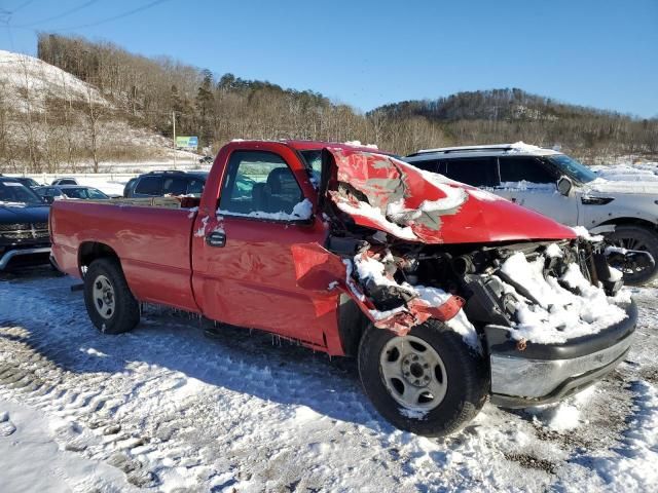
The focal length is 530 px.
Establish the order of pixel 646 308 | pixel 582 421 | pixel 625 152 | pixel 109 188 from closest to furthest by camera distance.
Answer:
pixel 582 421 → pixel 646 308 → pixel 109 188 → pixel 625 152

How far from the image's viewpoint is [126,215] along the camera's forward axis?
16.5 ft

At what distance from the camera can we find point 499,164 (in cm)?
832

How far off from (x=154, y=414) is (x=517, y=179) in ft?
21.5

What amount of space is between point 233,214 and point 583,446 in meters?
2.89

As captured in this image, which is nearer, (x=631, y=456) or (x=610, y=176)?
(x=631, y=456)

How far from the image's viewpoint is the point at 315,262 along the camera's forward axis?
3.37 m

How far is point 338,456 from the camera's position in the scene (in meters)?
3.07

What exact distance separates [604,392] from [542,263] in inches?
46.9

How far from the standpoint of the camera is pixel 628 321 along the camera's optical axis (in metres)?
3.41

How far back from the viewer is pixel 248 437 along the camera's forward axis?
3.30m

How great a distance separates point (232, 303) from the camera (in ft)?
13.5

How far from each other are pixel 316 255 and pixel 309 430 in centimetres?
112

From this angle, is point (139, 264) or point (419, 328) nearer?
point (419, 328)

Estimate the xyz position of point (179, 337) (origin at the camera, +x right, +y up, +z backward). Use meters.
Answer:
(-1.47, -0.90, -5.18)

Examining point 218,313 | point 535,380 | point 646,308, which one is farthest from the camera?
point 646,308

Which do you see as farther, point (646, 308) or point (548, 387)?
point (646, 308)

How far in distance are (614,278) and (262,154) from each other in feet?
9.24

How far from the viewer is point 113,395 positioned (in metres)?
3.88

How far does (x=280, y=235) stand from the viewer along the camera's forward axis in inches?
148

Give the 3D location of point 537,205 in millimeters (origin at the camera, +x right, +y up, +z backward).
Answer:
(3152, 615, -7953)

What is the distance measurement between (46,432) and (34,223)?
5866 millimetres

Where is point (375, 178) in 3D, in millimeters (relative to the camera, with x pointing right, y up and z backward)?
(306, 448, -3439)
